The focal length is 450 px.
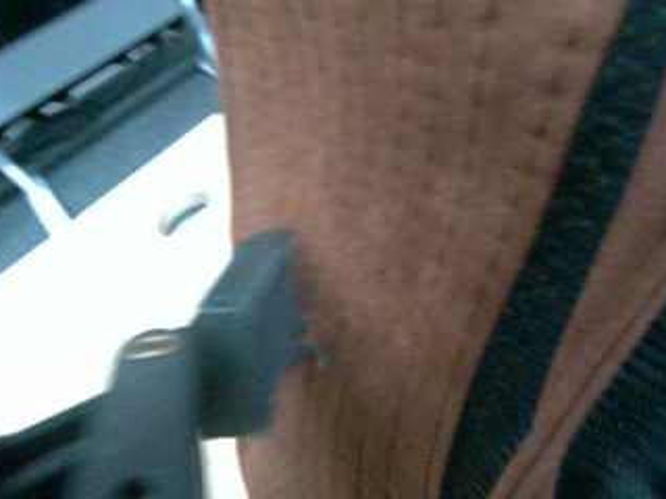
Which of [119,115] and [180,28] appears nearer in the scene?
[119,115]

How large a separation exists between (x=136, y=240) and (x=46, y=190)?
54.75 inches

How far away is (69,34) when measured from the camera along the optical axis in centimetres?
141.3

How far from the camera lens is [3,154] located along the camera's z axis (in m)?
1.417

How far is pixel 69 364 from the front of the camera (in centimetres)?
31.3

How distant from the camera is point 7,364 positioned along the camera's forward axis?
12.92 inches

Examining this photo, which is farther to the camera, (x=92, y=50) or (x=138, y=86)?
(x=138, y=86)

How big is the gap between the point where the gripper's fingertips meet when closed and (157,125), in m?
1.672

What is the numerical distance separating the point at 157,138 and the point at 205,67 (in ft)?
1.267

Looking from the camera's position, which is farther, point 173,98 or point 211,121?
point 173,98

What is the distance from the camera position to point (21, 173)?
57.70 inches

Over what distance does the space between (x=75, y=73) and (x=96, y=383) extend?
4.897ft

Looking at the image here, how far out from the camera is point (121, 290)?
0.342 meters

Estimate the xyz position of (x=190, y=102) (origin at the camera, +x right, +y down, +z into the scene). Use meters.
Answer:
(-0.504, -0.523, 1.638)

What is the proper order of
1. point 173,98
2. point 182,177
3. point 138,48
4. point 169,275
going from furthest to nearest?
point 138,48 → point 173,98 → point 182,177 → point 169,275

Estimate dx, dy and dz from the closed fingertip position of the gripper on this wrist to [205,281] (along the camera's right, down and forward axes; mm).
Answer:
(-106, 15, 212)

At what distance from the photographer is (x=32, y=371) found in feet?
1.045

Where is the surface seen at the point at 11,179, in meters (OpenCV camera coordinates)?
(-1.080, -0.235, 1.579)

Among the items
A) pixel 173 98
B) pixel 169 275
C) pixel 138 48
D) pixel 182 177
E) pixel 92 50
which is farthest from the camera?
pixel 138 48

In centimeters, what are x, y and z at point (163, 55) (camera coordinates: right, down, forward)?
(-70.2, -81.0, 191.6)

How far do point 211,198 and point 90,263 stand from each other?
4.20 inches

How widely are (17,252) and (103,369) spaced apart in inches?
51.37

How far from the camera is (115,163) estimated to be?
5.040 ft

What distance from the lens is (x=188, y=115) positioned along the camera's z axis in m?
1.592

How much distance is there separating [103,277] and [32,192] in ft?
4.598
